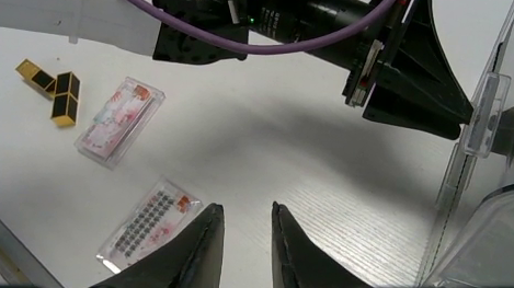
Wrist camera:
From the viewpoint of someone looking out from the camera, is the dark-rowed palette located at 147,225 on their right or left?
left
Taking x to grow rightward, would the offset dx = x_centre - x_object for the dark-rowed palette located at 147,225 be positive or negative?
positive
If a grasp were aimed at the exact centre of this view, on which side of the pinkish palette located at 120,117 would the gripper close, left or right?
right
